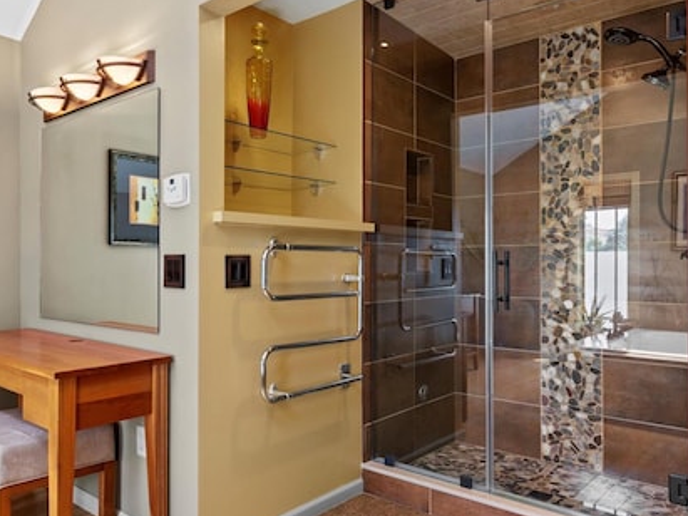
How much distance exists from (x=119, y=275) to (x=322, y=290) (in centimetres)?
91

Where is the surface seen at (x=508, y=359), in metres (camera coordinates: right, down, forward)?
(0.92, 0.58, 3.39)

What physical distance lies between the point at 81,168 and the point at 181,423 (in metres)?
1.36

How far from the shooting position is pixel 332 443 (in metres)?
2.72

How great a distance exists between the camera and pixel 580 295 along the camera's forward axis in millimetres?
3403

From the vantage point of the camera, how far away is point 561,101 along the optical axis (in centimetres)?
347

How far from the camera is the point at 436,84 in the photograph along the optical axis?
345cm

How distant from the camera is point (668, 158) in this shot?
3.04m

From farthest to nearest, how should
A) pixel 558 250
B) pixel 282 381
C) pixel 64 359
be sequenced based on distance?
1. pixel 558 250
2. pixel 282 381
3. pixel 64 359

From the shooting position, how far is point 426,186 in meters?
3.37

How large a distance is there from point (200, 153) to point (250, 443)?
3.82 feet

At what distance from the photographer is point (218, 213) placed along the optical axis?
6.85ft

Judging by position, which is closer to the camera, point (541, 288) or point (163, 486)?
point (163, 486)

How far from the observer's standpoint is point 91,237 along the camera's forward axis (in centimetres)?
261

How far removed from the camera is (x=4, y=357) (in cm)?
203

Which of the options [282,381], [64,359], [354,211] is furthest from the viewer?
[354,211]

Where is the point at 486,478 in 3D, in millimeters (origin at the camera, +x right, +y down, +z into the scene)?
(657, 1032, 2768)

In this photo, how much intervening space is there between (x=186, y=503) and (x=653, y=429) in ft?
7.93

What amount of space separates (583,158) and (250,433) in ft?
7.91

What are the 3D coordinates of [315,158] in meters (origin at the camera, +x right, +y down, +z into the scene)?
(-0.16, -0.53, 3.06)

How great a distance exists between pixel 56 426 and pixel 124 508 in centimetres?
74

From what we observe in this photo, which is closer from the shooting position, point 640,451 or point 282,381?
point 282,381

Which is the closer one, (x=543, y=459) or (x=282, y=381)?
(x=282, y=381)
